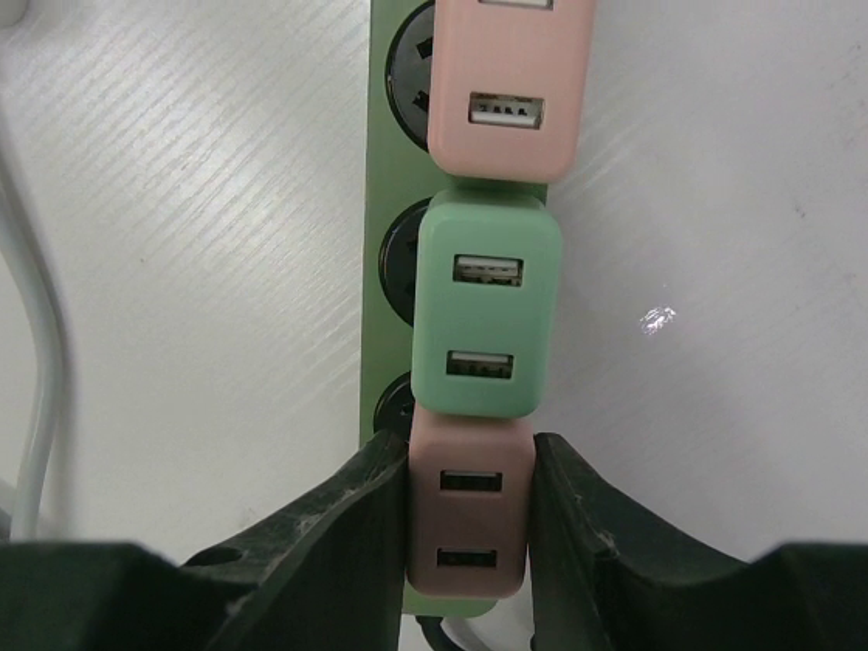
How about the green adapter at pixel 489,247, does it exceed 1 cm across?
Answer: Yes
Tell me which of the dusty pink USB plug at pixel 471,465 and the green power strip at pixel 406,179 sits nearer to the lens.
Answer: dusty pink USB plug
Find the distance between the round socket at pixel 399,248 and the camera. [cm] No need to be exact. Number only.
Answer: 15
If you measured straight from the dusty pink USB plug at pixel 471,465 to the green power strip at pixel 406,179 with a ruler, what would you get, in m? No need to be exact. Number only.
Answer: 0.07
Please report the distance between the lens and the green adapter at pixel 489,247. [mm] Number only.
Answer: 102
